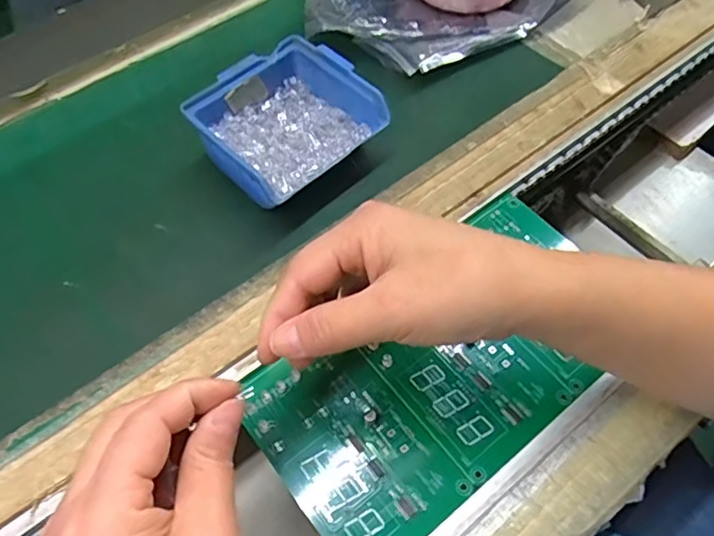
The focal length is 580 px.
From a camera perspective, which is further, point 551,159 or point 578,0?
point 578,0

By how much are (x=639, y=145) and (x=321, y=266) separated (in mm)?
423

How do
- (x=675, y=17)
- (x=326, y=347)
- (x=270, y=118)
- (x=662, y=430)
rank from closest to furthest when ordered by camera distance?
(x=326, y=347)
(x=662, y=430)
(x=270, y=118)
(x=675, y=17)

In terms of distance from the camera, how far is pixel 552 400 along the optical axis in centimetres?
32.0

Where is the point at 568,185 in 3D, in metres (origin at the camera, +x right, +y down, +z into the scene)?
(0.179, -0.070, 0.491)

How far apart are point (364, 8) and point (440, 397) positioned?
32.3 cm

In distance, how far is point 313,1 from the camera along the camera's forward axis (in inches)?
18.38

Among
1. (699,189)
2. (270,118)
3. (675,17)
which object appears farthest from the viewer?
(699,189)

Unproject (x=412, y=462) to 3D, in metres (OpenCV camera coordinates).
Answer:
(0.029, 0.101, 0.304)

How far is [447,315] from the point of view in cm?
23.4

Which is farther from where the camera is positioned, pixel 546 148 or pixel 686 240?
pixel 686 240

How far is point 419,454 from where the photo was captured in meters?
0.306

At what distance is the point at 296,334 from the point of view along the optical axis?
0.831 feet

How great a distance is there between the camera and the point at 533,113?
0.421 meters

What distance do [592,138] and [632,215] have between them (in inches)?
5.40

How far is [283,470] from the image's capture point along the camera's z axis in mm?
303

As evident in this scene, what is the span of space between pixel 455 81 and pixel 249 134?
16.9cm

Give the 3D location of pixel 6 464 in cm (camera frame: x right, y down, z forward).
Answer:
(-17.9, 10.0, 29.8)

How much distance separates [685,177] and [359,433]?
413 millimetres

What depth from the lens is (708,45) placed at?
469 millimetres

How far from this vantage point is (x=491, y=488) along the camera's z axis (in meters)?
0.292

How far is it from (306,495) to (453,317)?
0.429ft
